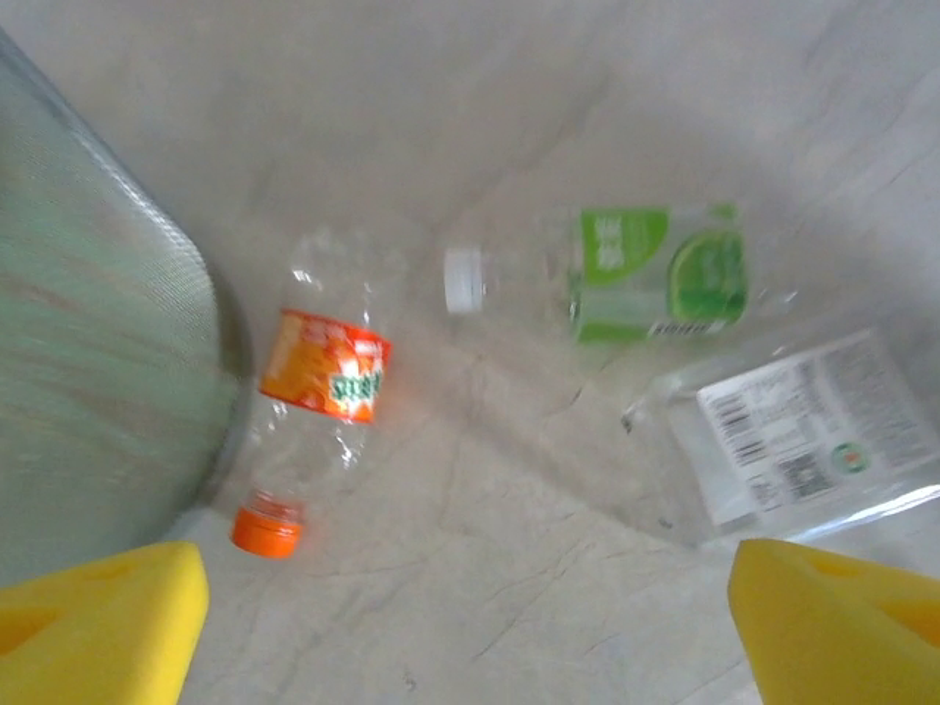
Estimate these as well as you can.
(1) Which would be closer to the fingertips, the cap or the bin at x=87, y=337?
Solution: The bin.
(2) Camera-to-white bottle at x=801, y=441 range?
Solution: 0.24 meters.
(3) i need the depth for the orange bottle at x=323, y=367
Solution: 0.25 meters.
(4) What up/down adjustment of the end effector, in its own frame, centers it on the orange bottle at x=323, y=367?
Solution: Down by 0.04 meters.
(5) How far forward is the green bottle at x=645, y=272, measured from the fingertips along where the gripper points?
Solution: 0.18 meters.
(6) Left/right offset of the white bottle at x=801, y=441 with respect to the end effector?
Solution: Right by 0.14 meters.
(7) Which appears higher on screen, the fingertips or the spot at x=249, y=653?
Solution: The fingertips.
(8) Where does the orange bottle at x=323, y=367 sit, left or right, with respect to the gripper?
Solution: Left.
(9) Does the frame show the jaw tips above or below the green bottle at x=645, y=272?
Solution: Below.
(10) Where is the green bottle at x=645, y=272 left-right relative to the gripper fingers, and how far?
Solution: Right by 0.08 meters.
